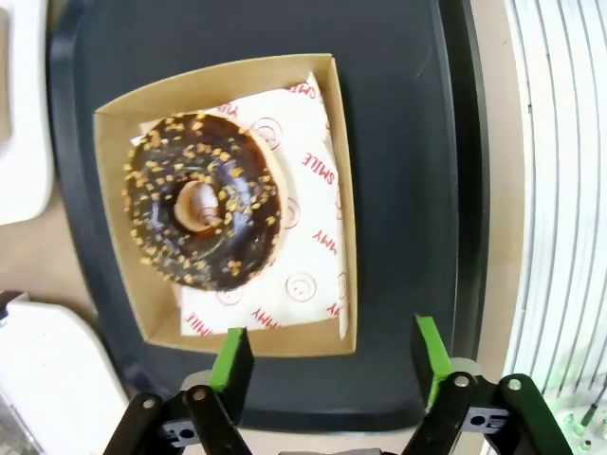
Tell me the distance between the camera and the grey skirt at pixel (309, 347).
grey skirt not found

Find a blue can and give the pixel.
blue can not found

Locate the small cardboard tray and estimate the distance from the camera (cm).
(163, 324), 20.0 cm

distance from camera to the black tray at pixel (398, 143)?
17.3 cm

